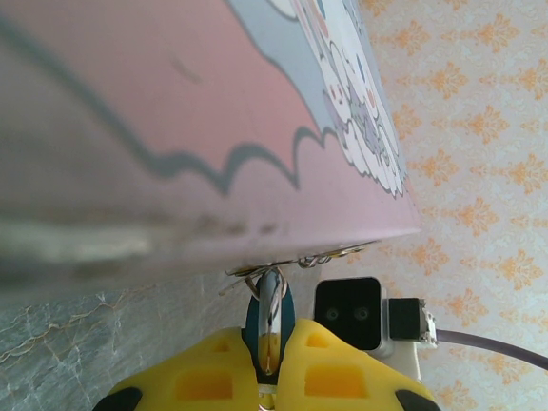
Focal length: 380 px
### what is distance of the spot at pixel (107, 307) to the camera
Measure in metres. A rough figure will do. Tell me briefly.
It's roughly 0.17 metres from the lens.

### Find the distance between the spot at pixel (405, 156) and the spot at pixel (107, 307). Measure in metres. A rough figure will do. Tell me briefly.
They're about 0.56 metres apart.

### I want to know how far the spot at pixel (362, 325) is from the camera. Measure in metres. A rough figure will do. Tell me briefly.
Somewhere near 0.21 metres.

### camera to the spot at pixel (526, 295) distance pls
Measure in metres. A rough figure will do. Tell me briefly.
Looks like 0.56 metres.

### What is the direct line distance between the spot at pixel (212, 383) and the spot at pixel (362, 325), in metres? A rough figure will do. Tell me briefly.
Around 0.15 metres, point to point.

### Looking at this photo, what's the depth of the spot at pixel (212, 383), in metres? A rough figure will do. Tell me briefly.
Approximately 0.07 metres.

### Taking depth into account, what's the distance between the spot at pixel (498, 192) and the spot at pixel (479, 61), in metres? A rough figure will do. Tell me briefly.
Looks like 0.21 metres.

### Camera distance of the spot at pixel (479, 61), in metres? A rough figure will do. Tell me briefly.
0.59 metres from the camera.

